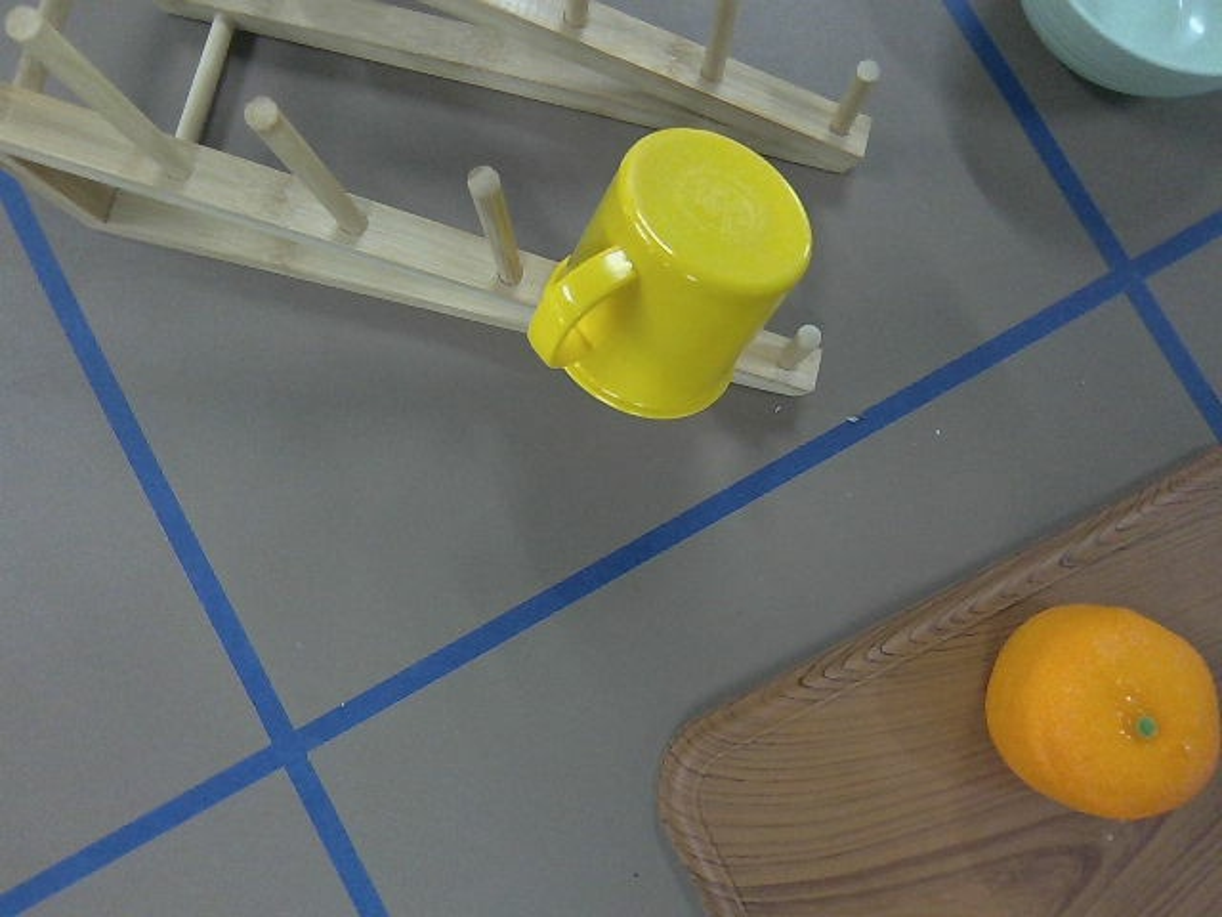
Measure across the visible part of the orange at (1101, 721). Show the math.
True size ≈ 7.0 cm
Edges: (1061, 802), (1153, 619)
Size in the image = √((1153 − 1061)² + (802 − 619)²) = 205 px
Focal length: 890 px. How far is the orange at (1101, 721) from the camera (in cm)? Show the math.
Distance from the camera = focal length × true size ÷ size in the image = 890 × 7.0 ÷ 205 = 30.4 cm
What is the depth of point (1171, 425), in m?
0.374
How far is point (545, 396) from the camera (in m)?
0.369
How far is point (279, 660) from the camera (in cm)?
35.5
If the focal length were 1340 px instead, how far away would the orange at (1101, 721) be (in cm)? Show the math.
Distance from the camera = focal length × true size ÷ size in the image = 1340 × 7.0 ÷ 205 = 45.8 cm
